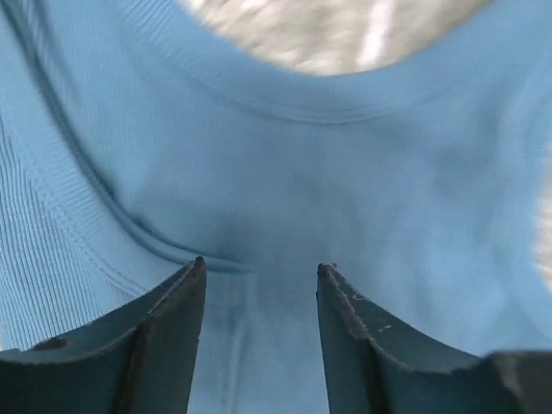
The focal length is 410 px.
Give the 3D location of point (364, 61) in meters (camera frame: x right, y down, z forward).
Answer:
(0.037, -0.060, 0.170)

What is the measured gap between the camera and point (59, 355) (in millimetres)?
63

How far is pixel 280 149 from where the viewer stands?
16.8 cm

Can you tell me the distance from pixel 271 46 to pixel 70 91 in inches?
2.97

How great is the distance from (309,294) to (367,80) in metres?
0.10

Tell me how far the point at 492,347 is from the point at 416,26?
181 millimetres

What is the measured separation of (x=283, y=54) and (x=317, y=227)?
73 mm

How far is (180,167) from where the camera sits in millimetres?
158

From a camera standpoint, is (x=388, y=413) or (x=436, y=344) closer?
(x=388, y=413)

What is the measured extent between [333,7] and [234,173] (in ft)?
0.25

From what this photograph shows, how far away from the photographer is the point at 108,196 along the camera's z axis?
0.502 feet

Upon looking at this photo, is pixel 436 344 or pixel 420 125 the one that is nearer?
pixel 436 344

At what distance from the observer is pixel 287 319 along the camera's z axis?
187mm

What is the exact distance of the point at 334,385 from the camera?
0.343ft

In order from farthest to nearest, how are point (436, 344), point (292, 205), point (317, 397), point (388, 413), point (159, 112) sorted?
point (317, 397) > point (292, 205) > point (159, 112) > point (436, 344) > point (388, 413)

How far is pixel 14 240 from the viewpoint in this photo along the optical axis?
0.15 meters

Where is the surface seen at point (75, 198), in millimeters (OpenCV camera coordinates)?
(-73, -3, 147)

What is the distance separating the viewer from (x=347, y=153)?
0.580ft

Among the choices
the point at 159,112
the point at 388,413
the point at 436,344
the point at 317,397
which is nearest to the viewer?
the point at 388,413

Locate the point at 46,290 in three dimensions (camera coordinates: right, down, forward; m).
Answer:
(-0.089, 0.032, 0.155)

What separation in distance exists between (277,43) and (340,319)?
112mm

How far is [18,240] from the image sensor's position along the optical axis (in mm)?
149

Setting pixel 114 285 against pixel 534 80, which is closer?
pixel 114 285
